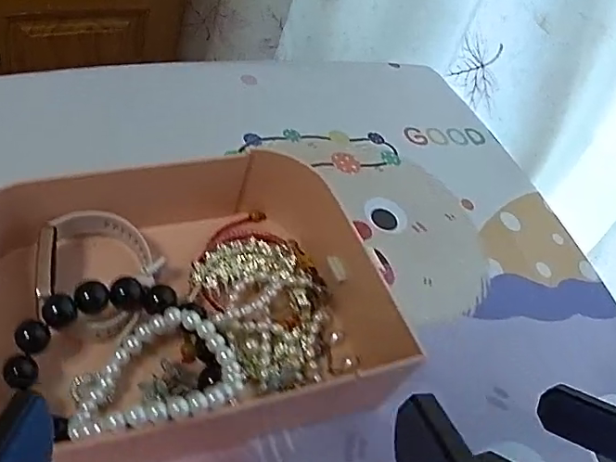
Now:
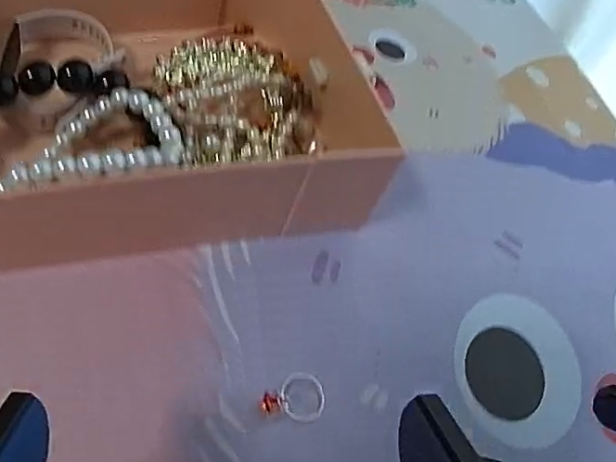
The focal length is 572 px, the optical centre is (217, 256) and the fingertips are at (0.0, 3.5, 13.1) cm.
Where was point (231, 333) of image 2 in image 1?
out of view
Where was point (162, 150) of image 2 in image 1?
[224, 380]
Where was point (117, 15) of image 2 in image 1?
[145, 212]
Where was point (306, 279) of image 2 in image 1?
[341, 459]
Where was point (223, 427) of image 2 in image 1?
out of view
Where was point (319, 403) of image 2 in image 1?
out of view
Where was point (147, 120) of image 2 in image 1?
[201, 338]
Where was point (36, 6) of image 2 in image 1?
[72, 208]
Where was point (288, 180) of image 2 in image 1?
[330, 394]
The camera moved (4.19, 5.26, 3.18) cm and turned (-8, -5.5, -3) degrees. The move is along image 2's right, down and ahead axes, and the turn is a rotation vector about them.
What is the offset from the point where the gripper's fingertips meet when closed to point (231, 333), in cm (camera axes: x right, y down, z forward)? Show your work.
Same point in image 1: out of view, so can't triangulate
Depth ≈ 20.2 cm
Right of the camera = (x - centre x) × depth / focal length = (231 - 217) × 20.2 / 572 = 0.5 cm
Down from the camera = (y - centre y) × depth / focal length = (333 - 256) × 20.2 / 572 = 2.7 cm
Offset = (right, down, depth) - fingertips = (0.5, 2.7, 20.2) - (0.0, 3.5, 13.1) = (0.5, -0.8, 7.1) cm
Between the fingers? no
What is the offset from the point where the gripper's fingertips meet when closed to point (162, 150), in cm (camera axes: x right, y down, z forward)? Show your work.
Same point in image 1: (224, 380)
Lens distortion: small
Without the rotation = (224, 380) rotated by (8, 5.5, 3) degrees = (274, 300)
Disparity in y = 300 - 150 = 150 px
Pixels from centre = 300 - 256 = 44 px
Depth = (focal length × move down - pixels from centre × move ahead) / disparity = (572 × 5.26 - 44 × 3.18) / 150 = (3008.72 - 139.92) / 150 = 2868.8 / 150 = 19.1 cm
Right of the camera = (x - centre x) × depth / focal length = (162 - 217) × 19.1 / 572 = -1.8 cm
Down from the camera = (y - centre y) × depth / focal length = (150 - 256) × 19.1 / 572 = -3.5 cm
Offset = (right, down, depth) - fingertips = (-1.8, -3.5, 19.1) - (0.0, 3.5, 13.1) = (-1.8, -7.0, 6.0) cm
Between the fingers? no
